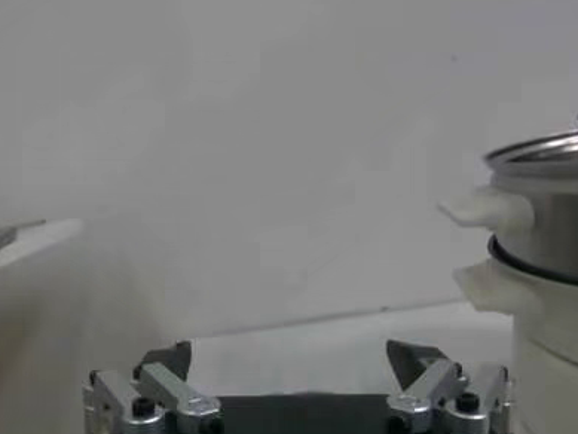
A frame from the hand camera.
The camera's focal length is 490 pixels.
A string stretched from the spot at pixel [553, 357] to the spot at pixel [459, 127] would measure 392 mm.
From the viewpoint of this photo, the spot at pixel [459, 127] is 658 mm away.
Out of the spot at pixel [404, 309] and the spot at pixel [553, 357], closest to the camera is the spot at pixel [553, 357].
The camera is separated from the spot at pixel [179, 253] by 712 mm.
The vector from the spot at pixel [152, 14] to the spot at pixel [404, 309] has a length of 535 mm.
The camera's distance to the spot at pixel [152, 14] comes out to 659 mm.
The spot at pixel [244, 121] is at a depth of 675 mm.
